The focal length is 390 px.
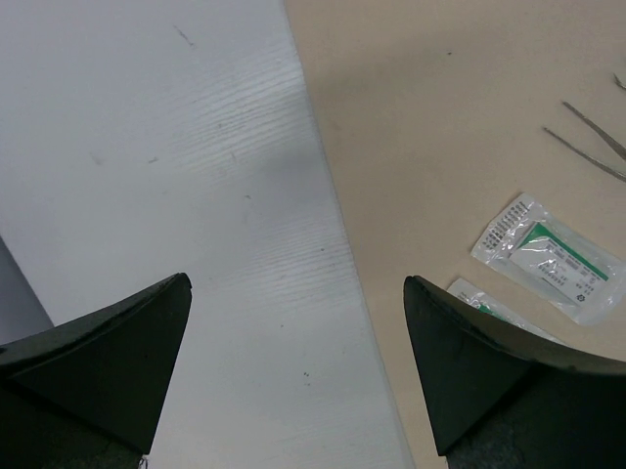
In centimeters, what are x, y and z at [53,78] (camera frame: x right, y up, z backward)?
(-17.8, 11.1, -26.2)

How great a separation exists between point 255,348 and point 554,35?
1.040ft

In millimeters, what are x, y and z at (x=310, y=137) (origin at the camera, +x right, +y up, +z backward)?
(0, 72, -273)

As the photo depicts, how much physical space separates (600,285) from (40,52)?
447 mm

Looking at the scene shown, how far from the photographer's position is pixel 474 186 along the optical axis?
11.09 inches

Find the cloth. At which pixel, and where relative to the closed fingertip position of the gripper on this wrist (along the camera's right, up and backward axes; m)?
(430,127), offset (0.089, 0.095, -0.120)

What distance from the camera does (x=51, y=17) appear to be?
0.250 metres

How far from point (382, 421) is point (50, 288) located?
0.308 m

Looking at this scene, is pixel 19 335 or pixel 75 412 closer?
pixel 75 412

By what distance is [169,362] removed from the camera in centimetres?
13.0

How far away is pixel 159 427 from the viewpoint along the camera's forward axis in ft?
1.162

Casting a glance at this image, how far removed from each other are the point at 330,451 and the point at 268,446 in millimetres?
58

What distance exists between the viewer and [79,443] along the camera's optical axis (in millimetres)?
81

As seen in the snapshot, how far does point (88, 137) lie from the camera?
0.898 feet

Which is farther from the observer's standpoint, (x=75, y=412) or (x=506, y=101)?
(x=506, y=101)

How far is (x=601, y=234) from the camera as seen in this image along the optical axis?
0.957ft

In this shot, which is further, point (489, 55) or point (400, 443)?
point (400, 443)

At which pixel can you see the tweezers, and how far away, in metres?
(611,144), 0.271 metres

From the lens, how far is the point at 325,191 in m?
0.284
